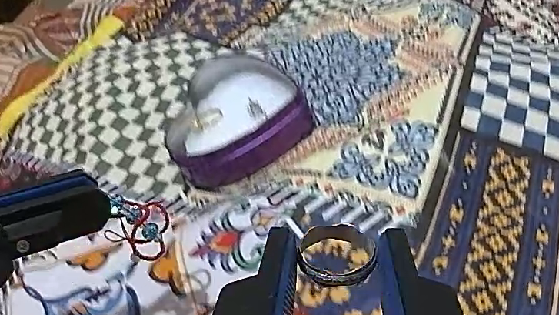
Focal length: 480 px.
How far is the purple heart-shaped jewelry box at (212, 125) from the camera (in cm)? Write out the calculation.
Physical span ~ 10.0 cm
Endpoints: (167, 148), (296, 84)
Span in pixels = sqrt((296 - 167)**2 + (148 - 84)**2) = 144 px
Depth = focal length * physical span / span in pixels = 480 * 10.0 / 144 = 33.3 cm
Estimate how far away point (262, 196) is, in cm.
25.8
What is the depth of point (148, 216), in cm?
30.5
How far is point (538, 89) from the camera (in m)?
0.29
